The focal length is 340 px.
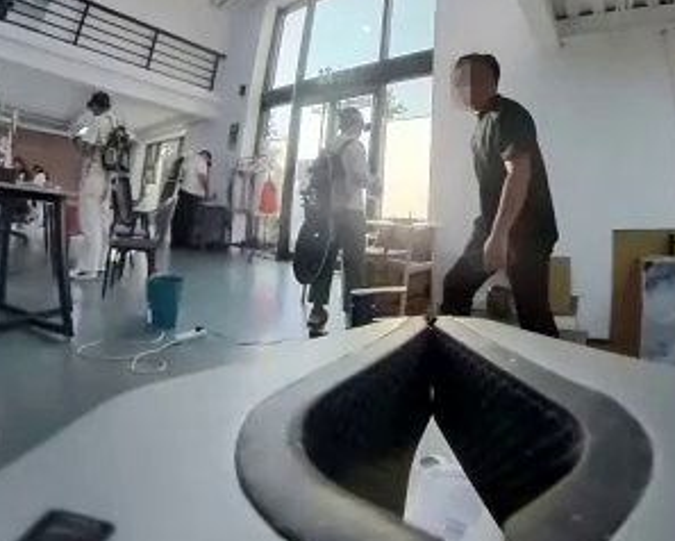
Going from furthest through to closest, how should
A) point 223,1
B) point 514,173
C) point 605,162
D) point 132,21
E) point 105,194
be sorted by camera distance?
point 223,1, point 132,21, point 105,194, point 605,162, point 514,173

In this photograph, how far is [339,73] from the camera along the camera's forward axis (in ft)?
14.77

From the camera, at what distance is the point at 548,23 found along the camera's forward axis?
1929 mm

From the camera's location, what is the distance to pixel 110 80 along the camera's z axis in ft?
15.99

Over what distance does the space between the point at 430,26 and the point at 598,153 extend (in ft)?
8.90

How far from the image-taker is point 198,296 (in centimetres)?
317.5

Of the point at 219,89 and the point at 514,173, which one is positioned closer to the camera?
the point at 514,173

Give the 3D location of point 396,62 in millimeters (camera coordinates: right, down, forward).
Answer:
(679, -2649, 3812)

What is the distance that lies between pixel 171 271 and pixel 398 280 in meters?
2.71

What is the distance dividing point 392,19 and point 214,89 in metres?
4.12

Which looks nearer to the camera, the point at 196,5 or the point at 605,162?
the point at 605,162

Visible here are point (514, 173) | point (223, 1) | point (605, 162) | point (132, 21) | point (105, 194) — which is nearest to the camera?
point (514, 173)

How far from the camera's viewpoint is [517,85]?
2.64 meters

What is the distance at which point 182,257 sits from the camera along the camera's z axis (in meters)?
5.07

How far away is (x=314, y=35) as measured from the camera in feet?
16.18

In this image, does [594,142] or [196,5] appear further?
[196,5]

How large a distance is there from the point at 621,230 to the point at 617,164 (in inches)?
22.99

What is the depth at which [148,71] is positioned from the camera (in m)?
5.25

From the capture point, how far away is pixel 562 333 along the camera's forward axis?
2.52 meters

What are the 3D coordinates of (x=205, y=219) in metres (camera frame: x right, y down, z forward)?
(-2.313, -0.801, 6.062)

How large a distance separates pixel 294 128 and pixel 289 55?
63.62 inches

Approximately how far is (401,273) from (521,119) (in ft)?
5.72

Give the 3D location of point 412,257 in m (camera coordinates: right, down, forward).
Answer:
(0.637, -0.093, 2.967)
